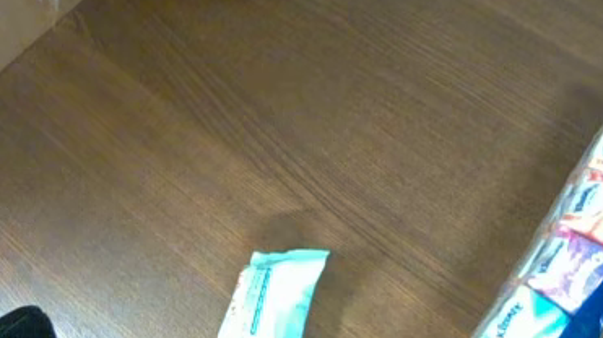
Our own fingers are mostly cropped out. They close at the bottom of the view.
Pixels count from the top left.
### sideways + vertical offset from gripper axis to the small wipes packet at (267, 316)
left 0.060 meters, down 0.210 meters

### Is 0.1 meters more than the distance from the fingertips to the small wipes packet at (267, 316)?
no

